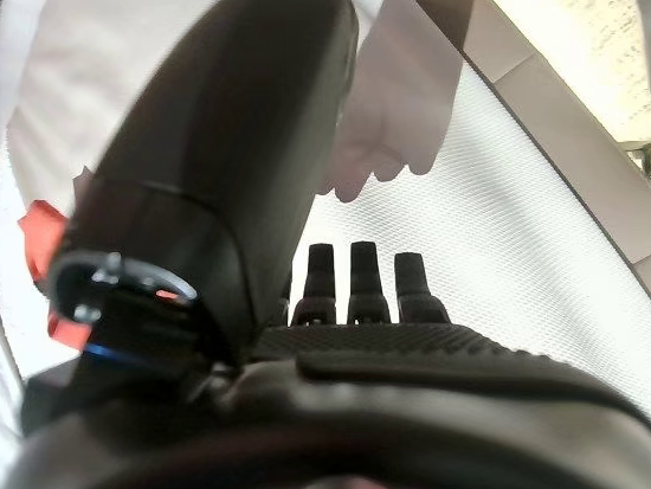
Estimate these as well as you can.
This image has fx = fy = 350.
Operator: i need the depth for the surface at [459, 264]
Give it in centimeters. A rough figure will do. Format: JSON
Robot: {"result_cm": 29}
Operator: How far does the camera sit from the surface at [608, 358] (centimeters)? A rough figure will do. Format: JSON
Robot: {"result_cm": 29}
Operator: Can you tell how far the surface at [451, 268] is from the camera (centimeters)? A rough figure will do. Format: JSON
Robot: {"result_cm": 29}
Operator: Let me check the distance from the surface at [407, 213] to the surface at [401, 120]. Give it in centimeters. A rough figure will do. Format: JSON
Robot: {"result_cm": 9}
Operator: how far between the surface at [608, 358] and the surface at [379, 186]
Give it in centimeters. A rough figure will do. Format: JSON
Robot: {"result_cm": 23}
